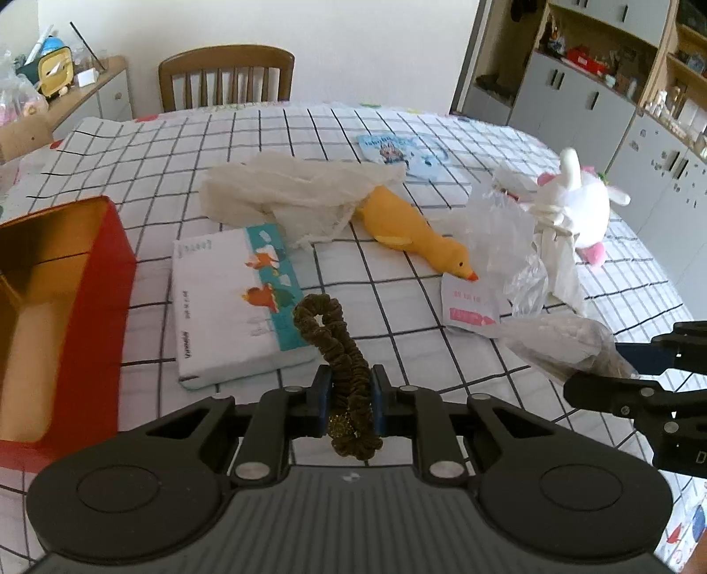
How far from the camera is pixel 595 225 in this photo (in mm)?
289

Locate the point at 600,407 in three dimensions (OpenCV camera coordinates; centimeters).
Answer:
(11.4, 5.1, 11.2)

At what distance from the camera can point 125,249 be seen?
205mm

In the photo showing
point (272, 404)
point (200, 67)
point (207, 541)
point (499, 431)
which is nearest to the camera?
point (207, 541)

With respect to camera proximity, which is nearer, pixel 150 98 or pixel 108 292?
pixel 108 292

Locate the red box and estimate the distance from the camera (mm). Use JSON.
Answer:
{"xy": [66, 305], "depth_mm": 134}

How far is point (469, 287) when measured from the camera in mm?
246

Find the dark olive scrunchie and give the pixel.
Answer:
(343, 353)

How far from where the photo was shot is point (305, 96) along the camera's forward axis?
41.05 inches

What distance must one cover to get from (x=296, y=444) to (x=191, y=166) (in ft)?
1.038

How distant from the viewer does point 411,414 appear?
9.7 cm

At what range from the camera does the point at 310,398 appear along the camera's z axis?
0.347 feet

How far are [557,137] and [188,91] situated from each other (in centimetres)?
225.9

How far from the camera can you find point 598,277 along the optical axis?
0.304 m

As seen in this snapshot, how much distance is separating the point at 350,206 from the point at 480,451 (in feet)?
0.751

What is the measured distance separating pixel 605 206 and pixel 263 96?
1.003 m

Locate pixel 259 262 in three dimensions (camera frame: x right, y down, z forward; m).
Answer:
(-0.061, -0.022, 0.216)

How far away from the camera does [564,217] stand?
0.935ft

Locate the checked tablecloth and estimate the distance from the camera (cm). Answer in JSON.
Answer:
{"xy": [398, 318], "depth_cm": 22.9}

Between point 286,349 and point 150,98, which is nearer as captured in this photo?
point 286,349
